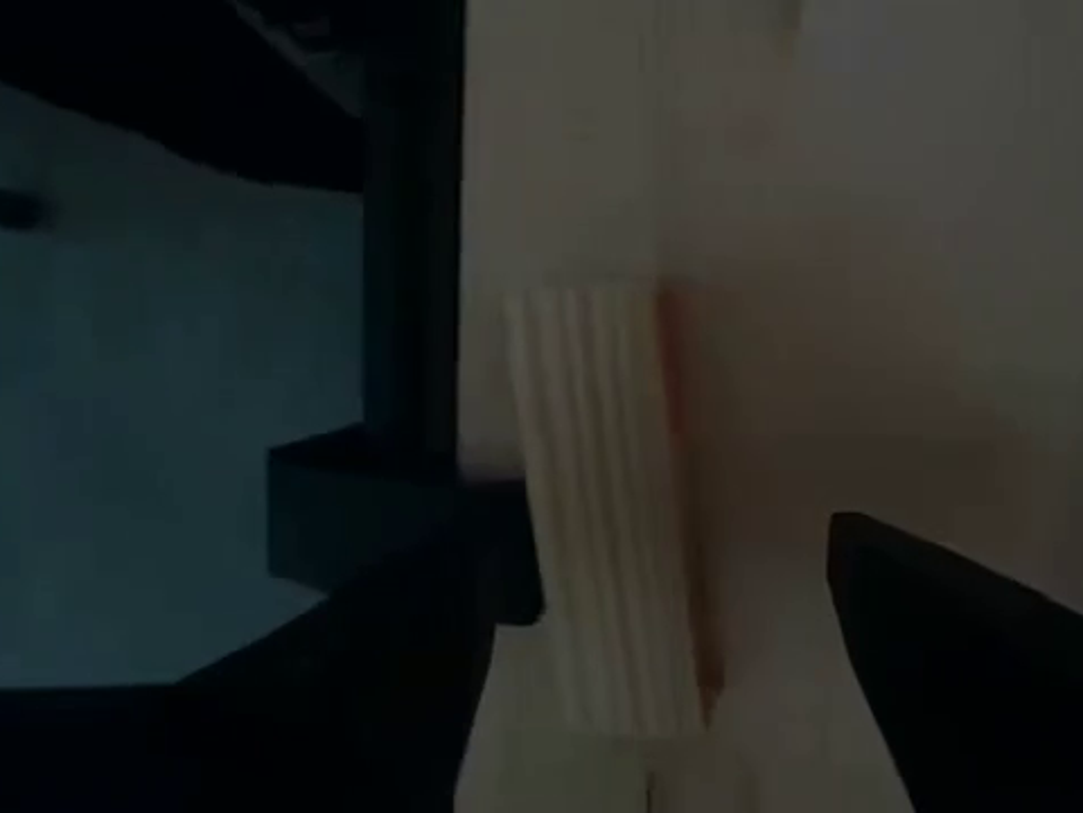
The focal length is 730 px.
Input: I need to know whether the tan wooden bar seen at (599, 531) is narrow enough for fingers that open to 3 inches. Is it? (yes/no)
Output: yes
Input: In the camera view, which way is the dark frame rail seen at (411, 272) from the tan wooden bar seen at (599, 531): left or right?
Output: left
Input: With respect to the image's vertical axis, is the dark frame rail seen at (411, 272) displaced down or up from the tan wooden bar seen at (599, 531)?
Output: up
